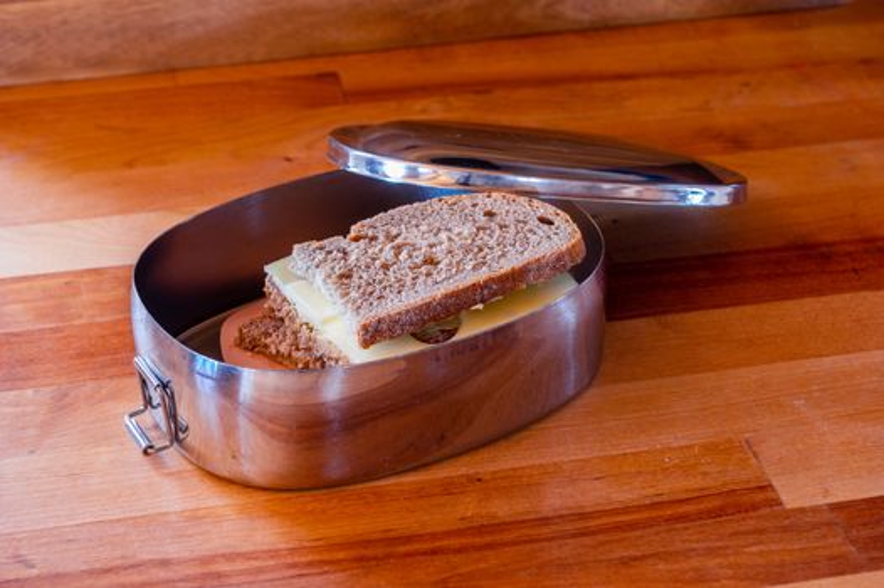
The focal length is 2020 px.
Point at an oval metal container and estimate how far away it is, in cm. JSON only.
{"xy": [353, 393], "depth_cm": 65.7}
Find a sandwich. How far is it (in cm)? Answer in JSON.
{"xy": [407, 281], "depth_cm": 70.2}
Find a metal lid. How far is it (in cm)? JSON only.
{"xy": [533, 162], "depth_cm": 73.0}
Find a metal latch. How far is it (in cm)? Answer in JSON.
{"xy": [155, 400], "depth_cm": 71.0}
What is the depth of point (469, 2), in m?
1.00
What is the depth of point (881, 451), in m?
0.71
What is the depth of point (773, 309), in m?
0.79
